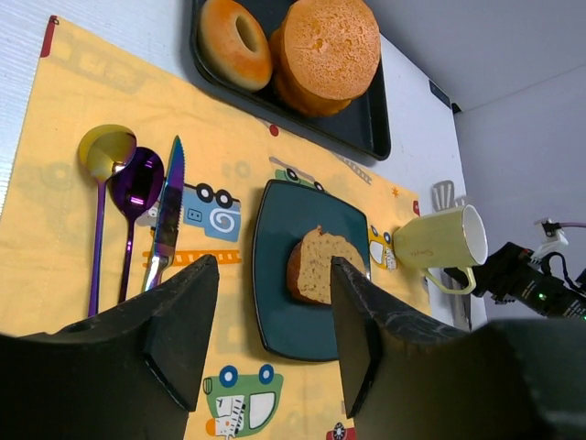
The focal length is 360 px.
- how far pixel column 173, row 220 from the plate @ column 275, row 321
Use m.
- 0.131 m.
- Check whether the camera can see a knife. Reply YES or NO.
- YES.
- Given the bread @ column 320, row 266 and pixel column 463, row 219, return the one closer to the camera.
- The bread @ column 320, row 266.
